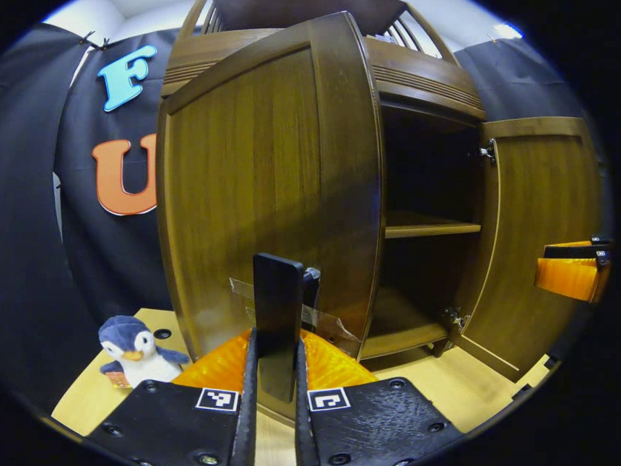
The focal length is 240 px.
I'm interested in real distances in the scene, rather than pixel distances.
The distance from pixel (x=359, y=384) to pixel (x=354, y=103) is 16 cm.
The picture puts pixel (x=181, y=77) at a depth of 20 cm.
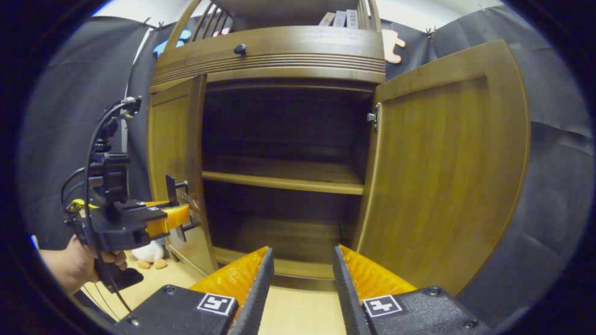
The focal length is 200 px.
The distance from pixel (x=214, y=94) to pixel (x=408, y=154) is 43 cm.
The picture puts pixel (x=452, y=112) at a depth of 13 cm.
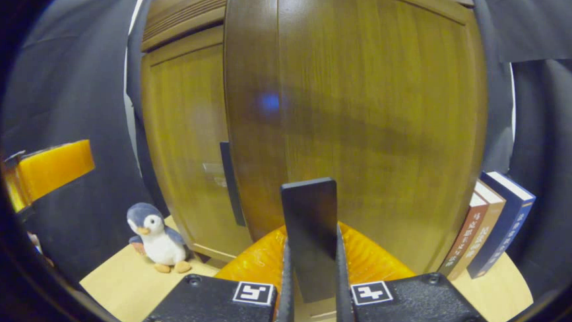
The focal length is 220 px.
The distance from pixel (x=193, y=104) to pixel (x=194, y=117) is 2 cm.
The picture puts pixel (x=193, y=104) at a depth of 29 cm.
